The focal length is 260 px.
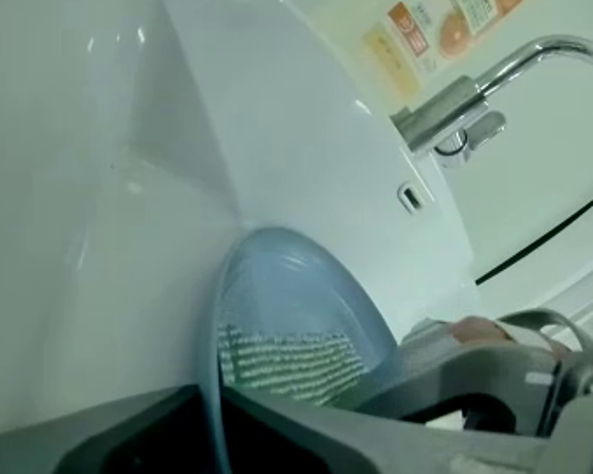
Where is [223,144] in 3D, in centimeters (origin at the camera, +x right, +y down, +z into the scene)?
(-4.4, -6.0, 15.9)

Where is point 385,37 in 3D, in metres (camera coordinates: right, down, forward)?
(0.070, -0.135, 0.167)

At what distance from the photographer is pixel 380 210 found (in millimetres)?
262

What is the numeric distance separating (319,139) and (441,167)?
9.30 inches

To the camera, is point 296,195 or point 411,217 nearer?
point 296,195

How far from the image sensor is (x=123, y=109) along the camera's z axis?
0.368ft

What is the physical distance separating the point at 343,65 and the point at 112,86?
146 mm

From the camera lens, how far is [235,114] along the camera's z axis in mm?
152

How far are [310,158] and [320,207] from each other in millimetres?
46

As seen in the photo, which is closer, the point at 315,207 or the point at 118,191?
the point at 118,191

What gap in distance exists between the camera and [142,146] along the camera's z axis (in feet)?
0.427

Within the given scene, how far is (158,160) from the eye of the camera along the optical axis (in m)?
0.139

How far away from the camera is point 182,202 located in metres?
0.149

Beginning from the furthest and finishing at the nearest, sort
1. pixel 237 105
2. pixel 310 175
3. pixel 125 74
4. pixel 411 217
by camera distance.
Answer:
pixel 411 217 > pixel 310 175 > pixel 237 105 > pixel 125 74

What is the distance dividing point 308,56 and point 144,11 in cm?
9.8

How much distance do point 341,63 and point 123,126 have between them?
146 mm

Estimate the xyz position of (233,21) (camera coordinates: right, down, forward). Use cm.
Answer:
(-2.5, -11.7, 12.0)

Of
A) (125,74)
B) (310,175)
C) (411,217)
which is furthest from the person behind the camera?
(411,217)

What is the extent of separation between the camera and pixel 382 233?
280 mm

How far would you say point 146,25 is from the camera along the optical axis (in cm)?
9.6

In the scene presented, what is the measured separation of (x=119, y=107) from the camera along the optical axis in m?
0.110

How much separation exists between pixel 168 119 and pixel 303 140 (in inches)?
3.64

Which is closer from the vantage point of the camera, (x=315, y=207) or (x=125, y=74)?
(x=125, y=74)
